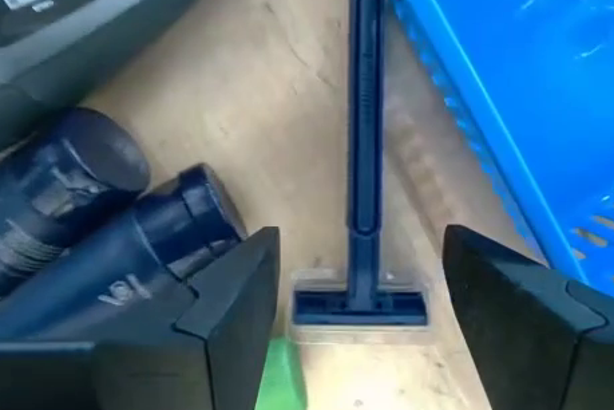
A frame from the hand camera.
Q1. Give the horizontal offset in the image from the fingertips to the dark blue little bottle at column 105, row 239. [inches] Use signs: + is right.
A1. -2.7

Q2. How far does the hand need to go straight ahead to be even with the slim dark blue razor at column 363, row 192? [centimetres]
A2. 1.5

